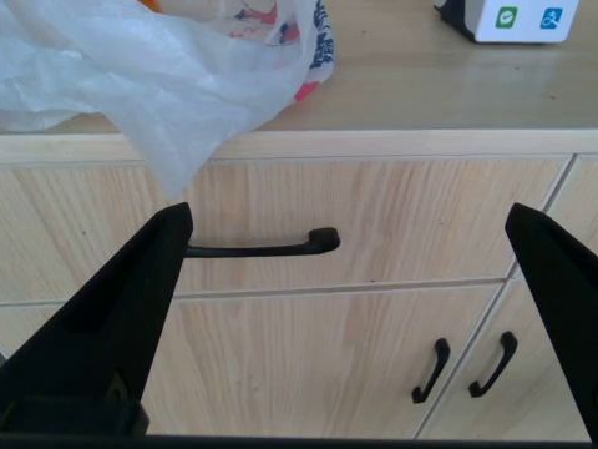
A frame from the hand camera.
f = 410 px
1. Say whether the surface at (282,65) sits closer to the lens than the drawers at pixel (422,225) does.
Yes
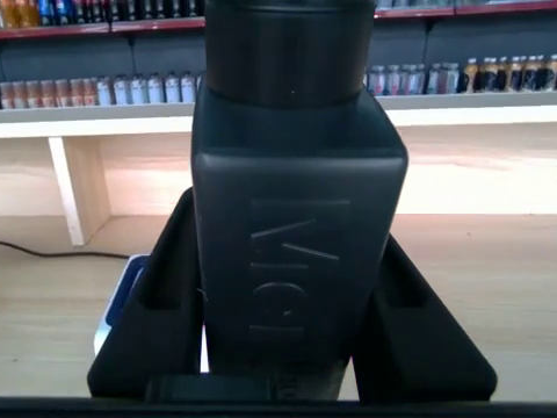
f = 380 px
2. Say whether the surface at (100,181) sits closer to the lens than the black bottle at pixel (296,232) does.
No
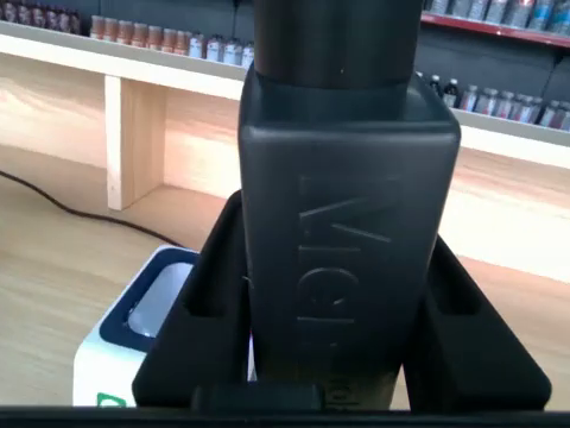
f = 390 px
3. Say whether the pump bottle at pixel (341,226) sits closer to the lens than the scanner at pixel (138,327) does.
Yes
